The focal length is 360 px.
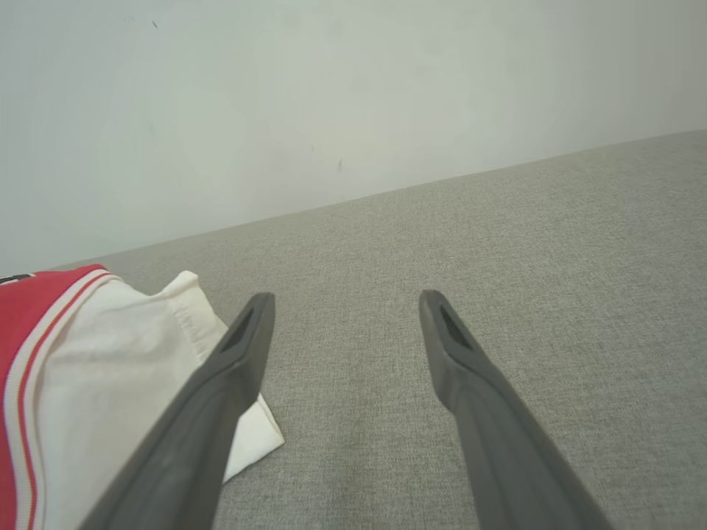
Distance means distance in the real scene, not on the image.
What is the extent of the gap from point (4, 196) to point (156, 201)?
1.037 feet

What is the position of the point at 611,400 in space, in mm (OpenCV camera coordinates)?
(112, 59, 147)

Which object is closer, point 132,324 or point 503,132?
point 132,324

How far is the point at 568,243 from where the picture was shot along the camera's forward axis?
23.9 cm

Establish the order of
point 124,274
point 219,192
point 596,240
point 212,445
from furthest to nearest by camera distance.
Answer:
point 219,192
point 124,274
point 596,240
point 212,445

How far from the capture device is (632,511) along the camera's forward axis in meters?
0.115

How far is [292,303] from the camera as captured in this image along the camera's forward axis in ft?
0.867

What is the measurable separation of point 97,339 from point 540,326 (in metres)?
0.226

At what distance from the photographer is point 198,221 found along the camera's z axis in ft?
2.126

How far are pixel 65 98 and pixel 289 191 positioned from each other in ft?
1.216

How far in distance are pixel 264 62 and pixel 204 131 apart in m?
0.141

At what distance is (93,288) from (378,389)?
156 mm

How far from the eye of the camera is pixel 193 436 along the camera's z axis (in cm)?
6.4

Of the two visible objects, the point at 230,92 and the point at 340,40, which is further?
the point at 230,92

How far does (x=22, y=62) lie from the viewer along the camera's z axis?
1.804ft

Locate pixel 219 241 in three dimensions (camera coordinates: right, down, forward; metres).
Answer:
(-0.155, -0.028, 0.424)

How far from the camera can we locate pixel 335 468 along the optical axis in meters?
0.156

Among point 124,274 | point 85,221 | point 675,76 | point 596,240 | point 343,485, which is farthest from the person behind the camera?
point 85,221

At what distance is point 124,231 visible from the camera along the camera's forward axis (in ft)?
2.227

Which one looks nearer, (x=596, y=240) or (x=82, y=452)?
(x=82, y=452)

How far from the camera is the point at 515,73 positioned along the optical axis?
0.480m

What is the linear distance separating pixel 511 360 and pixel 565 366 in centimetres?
2.4

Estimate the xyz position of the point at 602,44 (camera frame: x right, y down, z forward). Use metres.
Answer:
(0.311, -0.276, 0.451)
